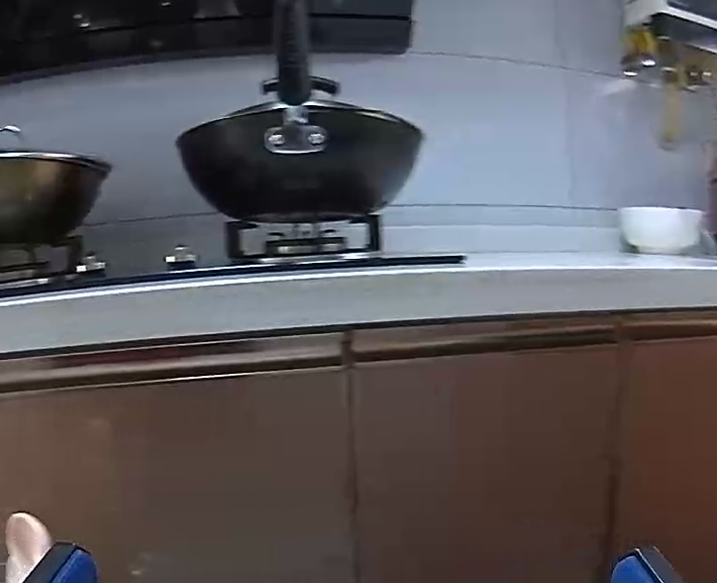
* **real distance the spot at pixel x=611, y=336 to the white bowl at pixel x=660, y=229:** 578 millimetres
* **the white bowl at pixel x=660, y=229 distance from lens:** 1055 millimetres
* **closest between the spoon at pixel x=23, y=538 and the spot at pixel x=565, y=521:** the spoon at pixel x=23, y=538
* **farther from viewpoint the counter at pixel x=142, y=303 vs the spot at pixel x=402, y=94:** the spot at pixel x=402, y=94
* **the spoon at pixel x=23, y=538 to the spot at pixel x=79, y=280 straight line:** 282 millimetres
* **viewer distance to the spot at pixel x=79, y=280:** 578 millimetres
